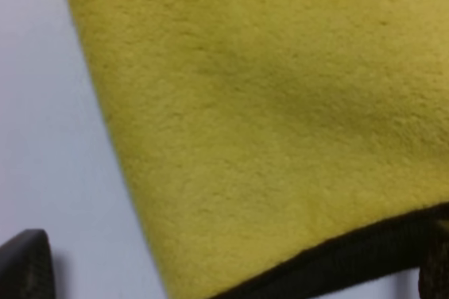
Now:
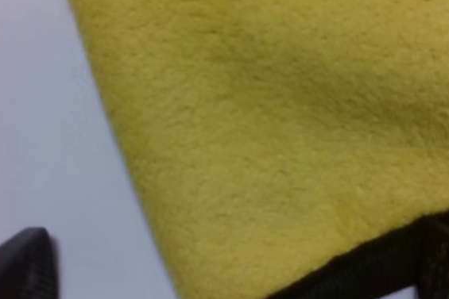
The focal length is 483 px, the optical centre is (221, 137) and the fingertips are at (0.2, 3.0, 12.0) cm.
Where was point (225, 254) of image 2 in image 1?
[205, 244]
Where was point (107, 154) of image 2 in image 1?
[102, 159]
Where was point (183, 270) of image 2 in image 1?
[167, 258]
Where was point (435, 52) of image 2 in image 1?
[389, 70]
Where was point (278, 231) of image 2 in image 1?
[254, 226]
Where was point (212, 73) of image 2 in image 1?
[199, 84]
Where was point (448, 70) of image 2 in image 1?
[400, 85]
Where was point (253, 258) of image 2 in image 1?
[231, 249]
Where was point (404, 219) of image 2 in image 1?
[367, 219]
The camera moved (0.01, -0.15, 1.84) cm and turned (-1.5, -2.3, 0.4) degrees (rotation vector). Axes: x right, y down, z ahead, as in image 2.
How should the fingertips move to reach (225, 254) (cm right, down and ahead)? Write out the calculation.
Match in image 1: (205, 244)
Lens distortion: small
Corrected for the turn = (205, 244) rotated by (1.5, 2.3, -0.4) degrees = (225, 231)
Disparity in y = 231 - 254 = -23 px
Pixels from centre = 231 - 137 = 94 px
Depth = (focal length * move down - pixels from centre * move ahead) / disparity = (483 * (-0.15) - 94 * 1.84) / (-23) = (-72.45 - 172.96) / (-23) = -245.41 / (-23) = 10.7 cm
Right of the camera = (x - centre x) * depth / focal length = (225 - 221) * 10.7 / 483 = 0.1 cm
Down from the camera = (y - centre y) * depth / focal length = (254 - 137) * 10.7 / 483 = 2.6 cm
From the fingertips = (right, down, depth) - fingertips = (0.1, 2.6, 10.7) - (0.2, 3.0, 12.0) = (-0.1, -0.4, -1.3) cm
Between the fingers? yes
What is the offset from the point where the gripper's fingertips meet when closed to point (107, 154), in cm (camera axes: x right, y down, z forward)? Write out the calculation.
Match in image 1: (102, 159)
Lens distortion: small, but the shift is too small to rely on once the turn is undone
Estimated depth ~ 12.0 cm
Right of the camera = (x - centre x) * depth / focal length = (107 - 221) * 12.0 / 483 = -2.8 cm
Down from the camera = (y - centre y) * depth / focal length = (154 - 137) * 12.0 / 483 = 0.4 cm
From the fingertips = (right, down, depth) - fingertips = (-2.8, 0.4, 12.0) - (0.2, 3.0, 12.0) = (-3.0, -2.6, 0.0) cm
Between the fingers? no
